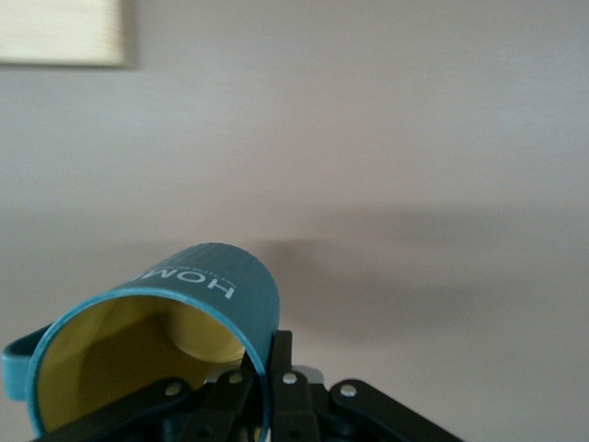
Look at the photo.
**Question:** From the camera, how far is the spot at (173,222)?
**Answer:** 306 millimeters.

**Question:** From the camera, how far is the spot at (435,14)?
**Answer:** 273 millimeters.

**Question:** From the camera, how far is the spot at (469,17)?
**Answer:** 273 millimeters.

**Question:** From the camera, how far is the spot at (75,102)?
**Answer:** 289 millimeters.

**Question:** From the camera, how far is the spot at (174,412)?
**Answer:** 105 millimeters.

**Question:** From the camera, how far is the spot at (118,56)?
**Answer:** 273 millimeters.

